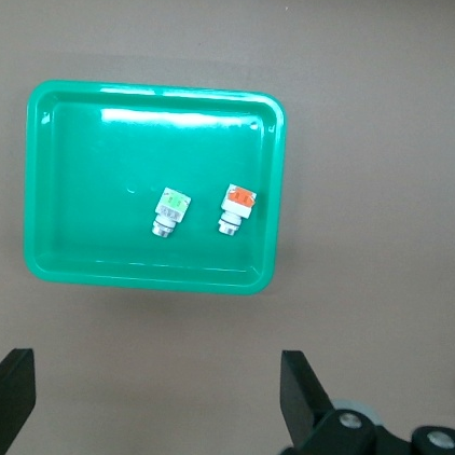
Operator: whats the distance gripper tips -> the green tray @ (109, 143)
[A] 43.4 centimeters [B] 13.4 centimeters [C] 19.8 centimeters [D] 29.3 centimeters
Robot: A
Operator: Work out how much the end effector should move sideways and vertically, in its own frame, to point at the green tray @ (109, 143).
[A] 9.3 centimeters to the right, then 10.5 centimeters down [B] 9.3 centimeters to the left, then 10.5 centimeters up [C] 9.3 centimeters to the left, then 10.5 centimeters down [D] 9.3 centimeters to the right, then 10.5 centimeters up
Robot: B
